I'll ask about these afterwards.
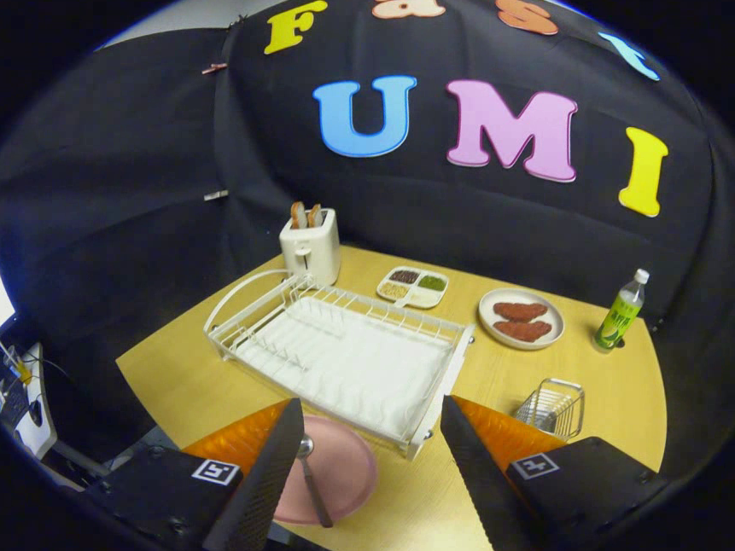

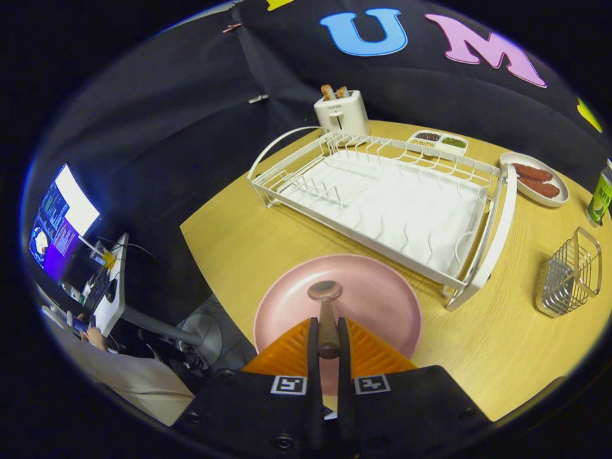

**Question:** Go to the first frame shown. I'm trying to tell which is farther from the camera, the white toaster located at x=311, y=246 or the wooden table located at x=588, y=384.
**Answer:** white toaster

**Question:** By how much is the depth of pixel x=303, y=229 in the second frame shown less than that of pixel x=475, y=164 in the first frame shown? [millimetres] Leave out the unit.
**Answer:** 299

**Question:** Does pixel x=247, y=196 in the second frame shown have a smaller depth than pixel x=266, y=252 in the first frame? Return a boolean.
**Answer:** true

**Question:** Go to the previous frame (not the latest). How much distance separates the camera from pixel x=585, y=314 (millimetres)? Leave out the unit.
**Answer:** 544

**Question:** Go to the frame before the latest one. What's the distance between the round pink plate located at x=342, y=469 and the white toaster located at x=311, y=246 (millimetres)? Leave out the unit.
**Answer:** 513

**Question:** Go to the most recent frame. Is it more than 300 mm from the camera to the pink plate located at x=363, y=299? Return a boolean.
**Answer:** false

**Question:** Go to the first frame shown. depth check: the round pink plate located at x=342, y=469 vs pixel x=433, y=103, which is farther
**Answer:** pixel x=433, y=103

